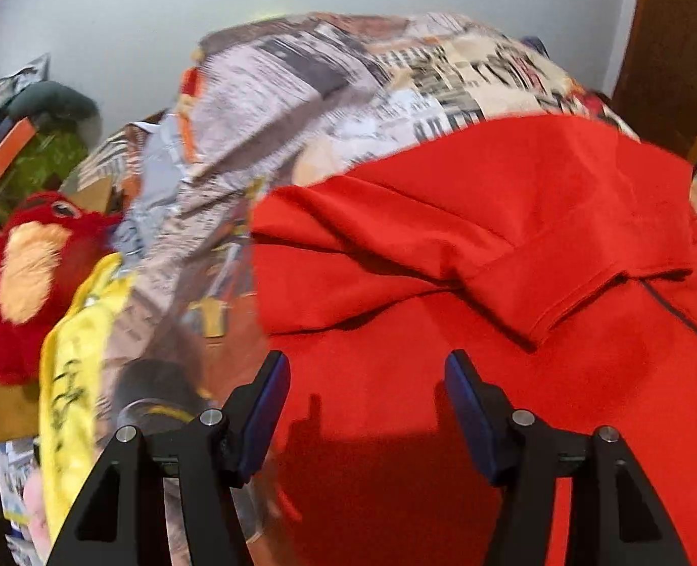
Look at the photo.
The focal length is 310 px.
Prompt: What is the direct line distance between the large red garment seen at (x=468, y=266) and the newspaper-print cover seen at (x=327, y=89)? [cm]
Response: Best guess: 32.8 centimeters.

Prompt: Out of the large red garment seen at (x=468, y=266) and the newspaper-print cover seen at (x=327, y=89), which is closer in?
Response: The large red garment is closer to the camera.

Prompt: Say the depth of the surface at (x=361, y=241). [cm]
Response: Approximately 21.0 centimeters.

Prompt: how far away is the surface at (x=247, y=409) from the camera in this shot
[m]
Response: Roughly 0.081 meters.

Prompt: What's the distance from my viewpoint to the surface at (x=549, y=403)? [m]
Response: Roughly 0.118 meters from the viewpoint.

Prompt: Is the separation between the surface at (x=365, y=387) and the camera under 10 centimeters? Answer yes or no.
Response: no

